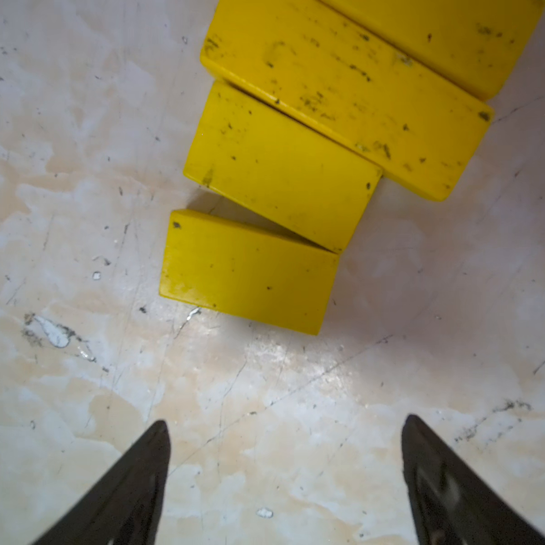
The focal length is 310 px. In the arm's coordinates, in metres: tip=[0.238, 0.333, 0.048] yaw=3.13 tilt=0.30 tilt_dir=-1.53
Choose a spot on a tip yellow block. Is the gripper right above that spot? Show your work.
Tip yellow block: at (250, 270)
Going straight down, the gripper lands at: (284, 377)
Gap right in the image ≈ -0.013 m
Gap up in the image ≈ 0.047 m
Image right, in the arm's axes = (cos(yaw), sin(yaw)) = (cos(3.13), sin(3.13)) = (-1.000, 0.012)
Image up, in the arm's axes = (-sin(yaw), cos(yaw)) = (-0.012, -1.000)
Move = gap right * image right + gap up * image up = -0.013 * (-1.000, 0.012) + 0.047 * (-0.012, -1.000) = (0.012, -0.047) m
Target = tip + move = (0.238, 0.333) + (0.012, -0.047) = (0.250, 0.286) m
Length of the move = sqrt(0.012^2 + (-0.047)^2) = 0.049 m
Lined up (within 0.02 m)? 0.049 >= 0.02, so no
